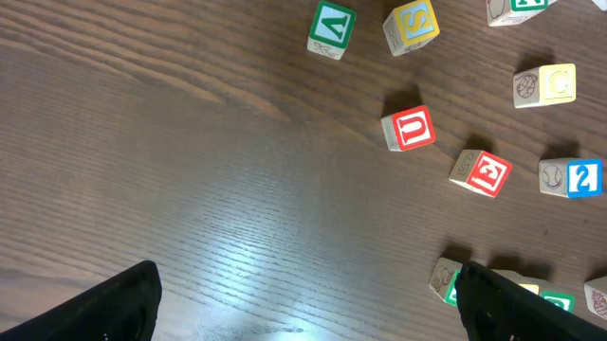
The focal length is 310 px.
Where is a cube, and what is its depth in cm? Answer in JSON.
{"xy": [334, 18], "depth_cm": 23.2}
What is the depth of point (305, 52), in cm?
26.3
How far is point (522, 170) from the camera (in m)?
0.278
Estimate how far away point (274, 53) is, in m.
0.262
